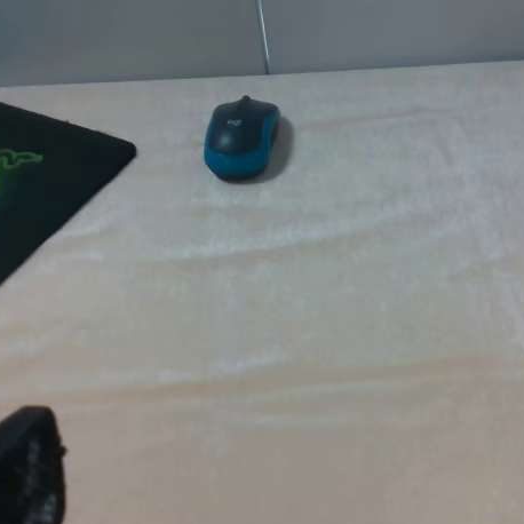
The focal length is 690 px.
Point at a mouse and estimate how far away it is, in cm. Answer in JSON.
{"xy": [240, 135], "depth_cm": 54.7}
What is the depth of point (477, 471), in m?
0.378
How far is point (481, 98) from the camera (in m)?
0.614
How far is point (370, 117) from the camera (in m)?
0.611
